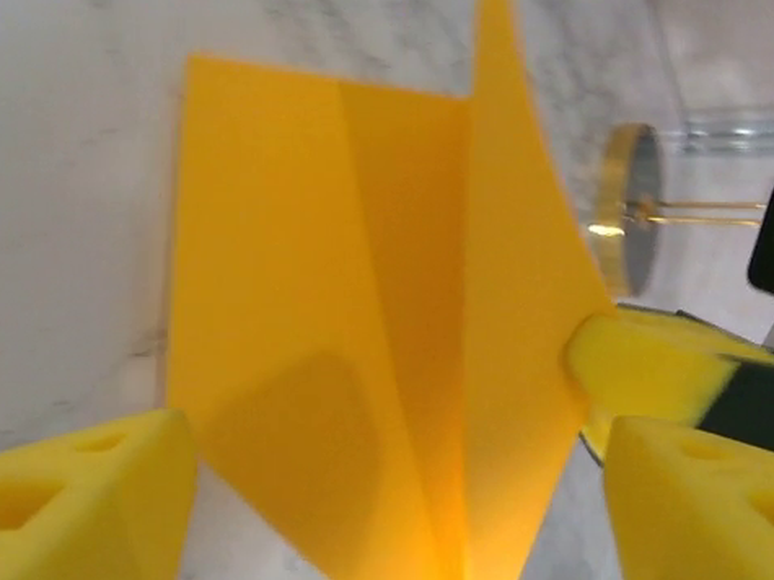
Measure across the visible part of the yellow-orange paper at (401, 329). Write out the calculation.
Real span ~ 12.7 cm
Opposite edges: (169, 401), (594, 270)
Apparent span = sqrt((594 - 169)**2 + (401 - 270)**2) = 445 px
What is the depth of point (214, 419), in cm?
19.1
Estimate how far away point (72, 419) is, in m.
0.16
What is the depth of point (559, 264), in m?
0.17
